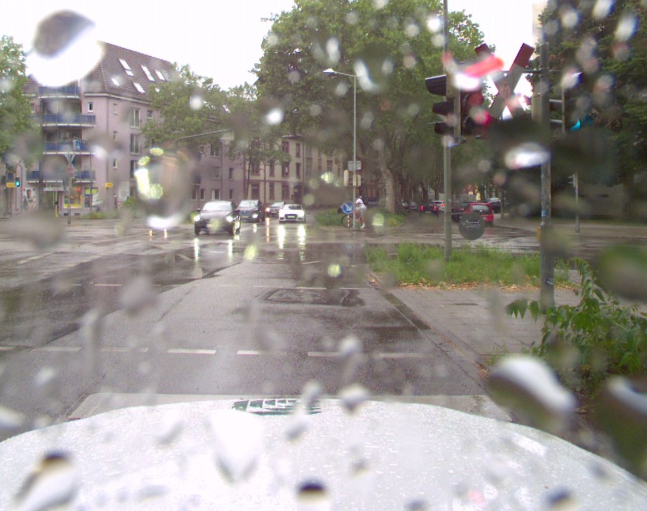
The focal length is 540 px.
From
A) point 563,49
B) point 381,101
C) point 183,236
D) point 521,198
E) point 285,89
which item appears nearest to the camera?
point 563,49

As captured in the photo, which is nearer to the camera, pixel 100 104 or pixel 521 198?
pixel 521 198

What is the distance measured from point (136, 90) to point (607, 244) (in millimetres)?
55037

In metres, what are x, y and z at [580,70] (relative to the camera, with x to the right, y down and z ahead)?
(3.25, -2.35, 7.06)

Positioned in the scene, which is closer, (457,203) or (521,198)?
(457,203)

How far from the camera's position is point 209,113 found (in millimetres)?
53585

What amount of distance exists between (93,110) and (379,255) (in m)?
48.0

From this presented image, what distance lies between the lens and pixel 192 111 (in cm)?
5194

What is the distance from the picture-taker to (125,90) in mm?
52251

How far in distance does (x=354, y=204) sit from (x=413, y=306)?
20.4 meters

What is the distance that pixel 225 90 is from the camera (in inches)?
2202

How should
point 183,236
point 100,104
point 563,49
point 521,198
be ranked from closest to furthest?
point 563,49 < point 183,236 < point 521,198 < point 100,104

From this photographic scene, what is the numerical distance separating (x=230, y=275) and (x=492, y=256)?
18.6 ft

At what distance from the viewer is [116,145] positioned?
51.8 meters

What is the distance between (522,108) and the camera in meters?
7.20

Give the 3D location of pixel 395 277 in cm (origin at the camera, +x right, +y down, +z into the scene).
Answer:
(120, 36, 968)

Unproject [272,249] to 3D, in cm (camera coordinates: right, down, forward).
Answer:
(-155, -20, 1554)

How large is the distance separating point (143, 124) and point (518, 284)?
172 ft

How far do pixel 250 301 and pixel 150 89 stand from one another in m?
51.2

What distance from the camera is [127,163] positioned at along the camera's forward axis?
53.2m

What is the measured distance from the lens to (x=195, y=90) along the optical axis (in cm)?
5279

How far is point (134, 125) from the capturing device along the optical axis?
53.8 metres

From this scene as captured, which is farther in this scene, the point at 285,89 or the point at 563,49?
the point at 285,89
